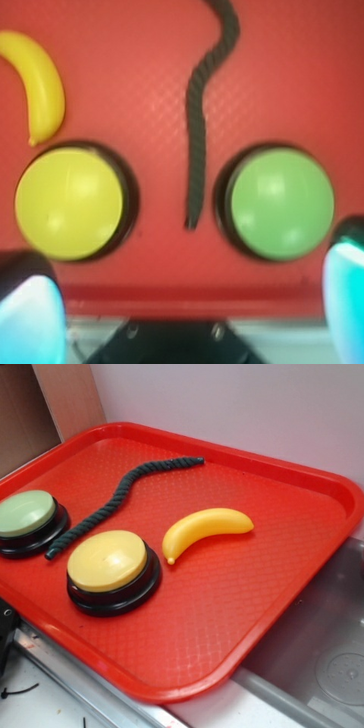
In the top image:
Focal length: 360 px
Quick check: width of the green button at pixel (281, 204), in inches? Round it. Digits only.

3

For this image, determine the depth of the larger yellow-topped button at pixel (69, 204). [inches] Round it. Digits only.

9

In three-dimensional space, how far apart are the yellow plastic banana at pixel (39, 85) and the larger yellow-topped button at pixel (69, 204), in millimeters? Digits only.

88

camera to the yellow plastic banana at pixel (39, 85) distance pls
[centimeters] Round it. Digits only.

25

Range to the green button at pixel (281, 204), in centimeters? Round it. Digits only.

24

